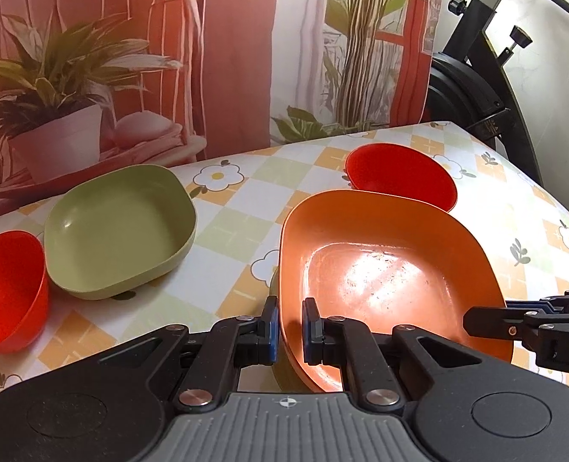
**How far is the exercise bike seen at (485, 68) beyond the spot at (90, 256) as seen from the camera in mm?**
314 millimeters

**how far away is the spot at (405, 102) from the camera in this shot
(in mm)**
637 millimeters

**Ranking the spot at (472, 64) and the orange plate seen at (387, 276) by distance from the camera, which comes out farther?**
the spot at (472, 64)

